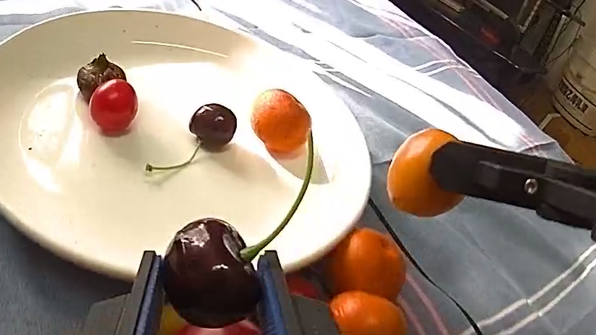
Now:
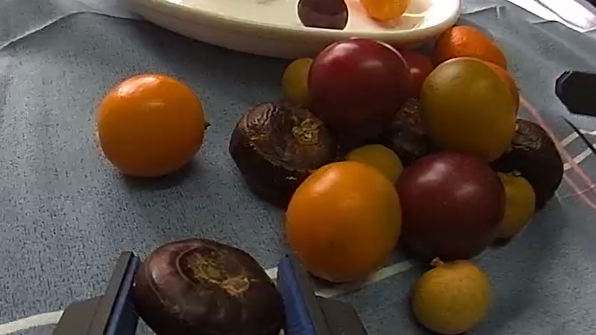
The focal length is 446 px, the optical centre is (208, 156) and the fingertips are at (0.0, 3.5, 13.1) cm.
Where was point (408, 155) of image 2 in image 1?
out of view
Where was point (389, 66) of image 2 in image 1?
out of view
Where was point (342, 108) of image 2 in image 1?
out of view
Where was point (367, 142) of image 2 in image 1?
out of view
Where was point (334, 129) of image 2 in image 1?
out of view
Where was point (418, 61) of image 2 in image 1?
[306, 288]
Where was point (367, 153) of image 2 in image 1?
out of view
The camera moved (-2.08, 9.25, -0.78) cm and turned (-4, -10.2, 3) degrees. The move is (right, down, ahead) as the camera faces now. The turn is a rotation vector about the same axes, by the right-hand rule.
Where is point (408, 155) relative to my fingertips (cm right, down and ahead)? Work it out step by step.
In image 1: out of view, so can't triangulate
Depth by eye: about 16.6 cm
Right of the camera: about 8.0 cm
Down from the camera: about 0.0 cm
From the fingertips = (right, down, depth) - fingertips = (8.0, 0.0, 16.6) - (0.0, 3.5, 13.1) = (8.0, -3.5, 3.5) cm
Between the fingers? no
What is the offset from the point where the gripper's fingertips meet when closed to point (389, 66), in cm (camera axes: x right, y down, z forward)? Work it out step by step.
In image 1: out of view, so can't triangulate
Depth by eye: about 15.2 cm
Right of the camera: about 6.6 cm
Down from the camera: about -3.3 cm
From the fingertips = (right, down, depth) - fingertips = (6.6, -3.3, 15.2) - (0.0, 3.5, 13.1) = (6.6, -6.8, 2.1) cm
Between the fingers? no
